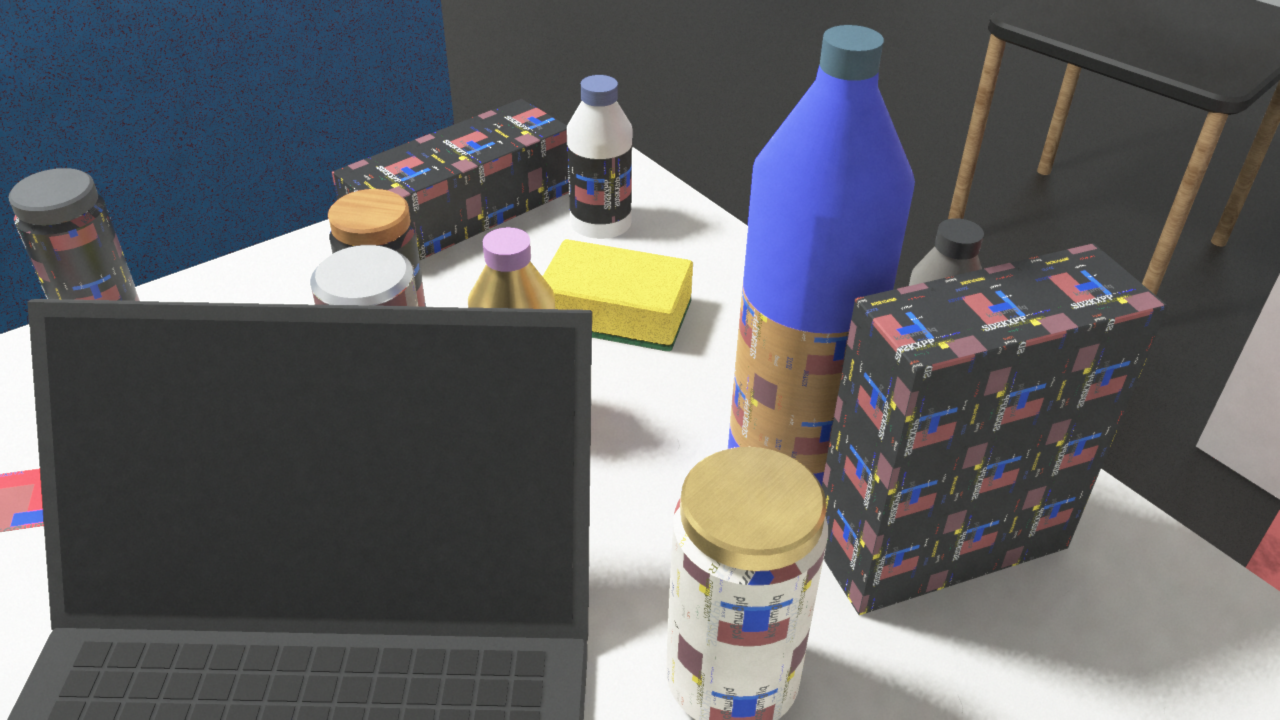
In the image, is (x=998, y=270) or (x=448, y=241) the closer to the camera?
(x=998, y=270)

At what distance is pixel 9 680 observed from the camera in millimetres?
620

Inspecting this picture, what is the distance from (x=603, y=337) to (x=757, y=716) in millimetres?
349

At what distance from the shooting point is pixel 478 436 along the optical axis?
0.613 meters

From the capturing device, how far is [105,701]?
598 millimetres

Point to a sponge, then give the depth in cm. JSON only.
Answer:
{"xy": [623, 291], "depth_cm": 83.6}

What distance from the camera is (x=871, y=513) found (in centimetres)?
61.3

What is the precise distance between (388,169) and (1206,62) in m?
1.424

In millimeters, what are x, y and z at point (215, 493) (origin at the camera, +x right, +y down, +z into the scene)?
(-239, 75, 619)

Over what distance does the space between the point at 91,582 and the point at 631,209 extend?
1.733 ft

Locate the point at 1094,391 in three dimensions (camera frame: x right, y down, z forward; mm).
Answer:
(248, 17, 599)

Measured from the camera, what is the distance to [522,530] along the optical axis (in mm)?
621

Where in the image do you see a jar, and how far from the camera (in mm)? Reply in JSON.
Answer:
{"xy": [70, 237], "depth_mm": 774}

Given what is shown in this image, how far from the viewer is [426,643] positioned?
62.8 centimetres

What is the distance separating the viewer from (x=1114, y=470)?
170.1 centimetres

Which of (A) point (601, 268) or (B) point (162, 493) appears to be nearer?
(B) point (162, 493)

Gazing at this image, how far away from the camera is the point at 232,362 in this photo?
607 mm

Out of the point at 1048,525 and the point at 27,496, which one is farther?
the point at 27,496

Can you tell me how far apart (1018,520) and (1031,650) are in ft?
0.248
